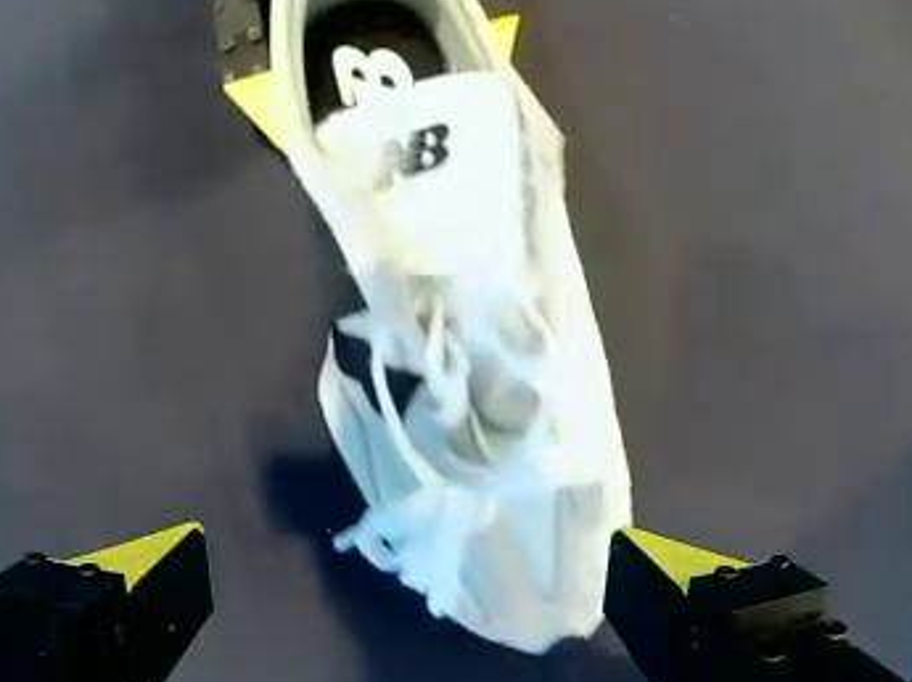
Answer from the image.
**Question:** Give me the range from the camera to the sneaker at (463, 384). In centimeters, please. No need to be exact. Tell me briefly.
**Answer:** Relative to the camera, the sneaker at (463, 384) sits at a depth of 15 centimeters.

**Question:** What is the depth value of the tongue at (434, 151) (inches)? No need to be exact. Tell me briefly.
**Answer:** From the viewpoint of this photo, the tongue at (434, 151) is 5 inches away.

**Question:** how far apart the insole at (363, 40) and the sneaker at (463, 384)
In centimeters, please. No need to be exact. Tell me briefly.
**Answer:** Straight-line distance, the insole at (363, 40) to the sneaker at (463, 384): 14 centimeters.

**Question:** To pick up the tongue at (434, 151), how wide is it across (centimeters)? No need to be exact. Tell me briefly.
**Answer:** To fit around the tongue at (434, 151), the fingers should spread 4 centimeters.

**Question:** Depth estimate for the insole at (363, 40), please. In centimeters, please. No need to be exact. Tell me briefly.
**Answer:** The depth of the insole at (363, 40) is 20 centimeters.

